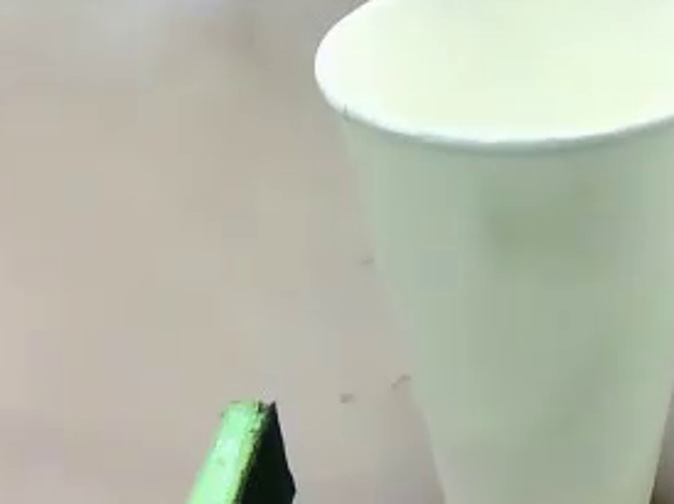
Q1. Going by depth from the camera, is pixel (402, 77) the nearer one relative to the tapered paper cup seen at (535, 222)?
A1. No.

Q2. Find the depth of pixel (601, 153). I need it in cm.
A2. Approximately 14.6 centimeters.

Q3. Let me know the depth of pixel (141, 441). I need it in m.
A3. Approximately 0.334 meters.

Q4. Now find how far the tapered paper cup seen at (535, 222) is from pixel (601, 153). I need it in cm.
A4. Approximately 1.8 centimeters.

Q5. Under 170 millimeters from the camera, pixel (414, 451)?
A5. No.

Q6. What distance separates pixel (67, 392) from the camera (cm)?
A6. Approximately 36.3 centimeters.

